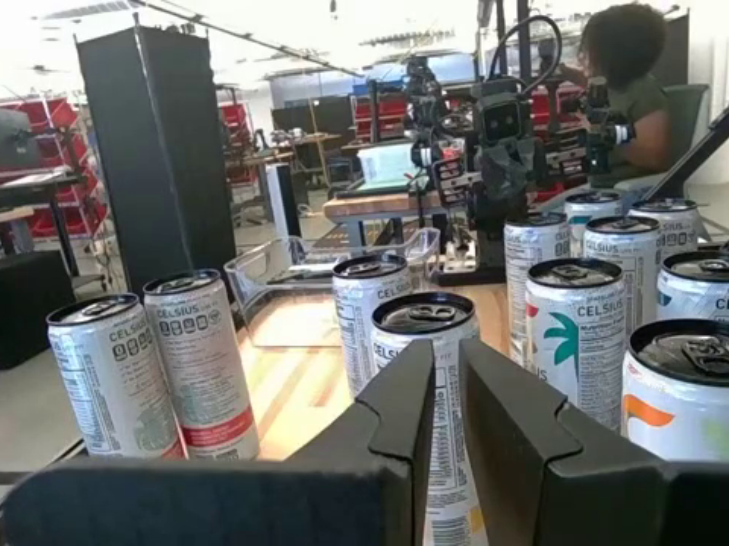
Prompt: What distance separates the spot at 292,419 from the spot at 309,360 in mm? Answer in JSON.
Response: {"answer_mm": 117}

Prompt: I'd like the distance from the camera to the spot at 406,398. Answer in mm. Answer in JSON.
Response: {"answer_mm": 74}

Prompt: Which is closest to the camera between the spot at 309,360 and the spot at 567,249? Answer in JSON.
Response: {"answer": "spot at 567,249"}

